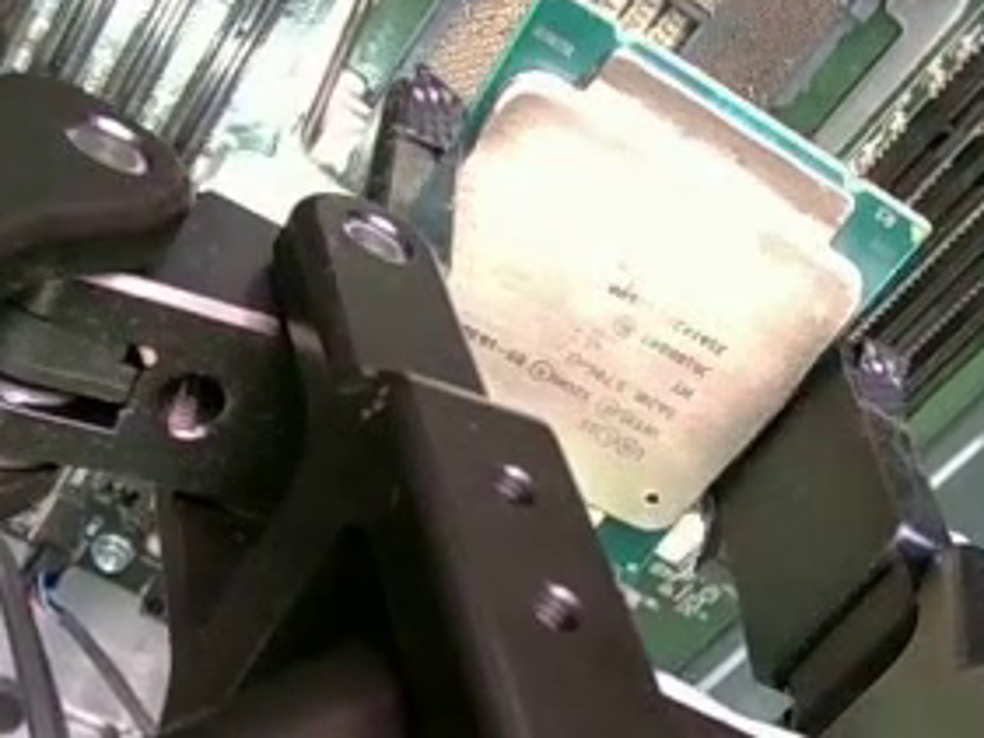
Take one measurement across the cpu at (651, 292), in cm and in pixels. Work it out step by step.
Physical size ~ 4.3 cm
Edge pixels: (461, 167), (795, 386)
Apparent size = sqrt((795 - 461)**2 + (386 - 167)**2) = 399 px
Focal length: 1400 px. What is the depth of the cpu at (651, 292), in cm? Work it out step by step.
Distance = focal length * physical size / apparent size = 1400 * 4.3 / 399 = 15.1 cm
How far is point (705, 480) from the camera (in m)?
0.160
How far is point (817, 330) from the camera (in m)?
0.148
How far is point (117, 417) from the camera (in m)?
0.109
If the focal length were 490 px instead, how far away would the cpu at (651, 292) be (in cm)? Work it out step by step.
Distance = focal length * physical size / apparent size = 490 * 4.3 / 399 = 5.3 cm
